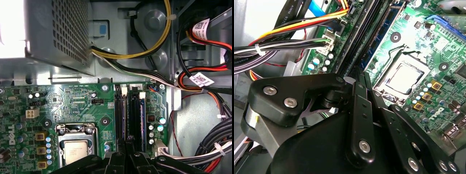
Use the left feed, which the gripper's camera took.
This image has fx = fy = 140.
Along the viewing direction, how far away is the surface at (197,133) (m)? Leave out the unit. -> 0.206
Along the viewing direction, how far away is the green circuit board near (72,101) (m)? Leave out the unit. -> 0.184
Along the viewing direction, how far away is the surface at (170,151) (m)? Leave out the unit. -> 0.198
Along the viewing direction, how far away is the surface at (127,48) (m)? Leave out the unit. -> 0.193
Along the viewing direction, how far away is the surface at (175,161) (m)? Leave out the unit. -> 0.100
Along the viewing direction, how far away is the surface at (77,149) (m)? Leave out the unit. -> 0.181
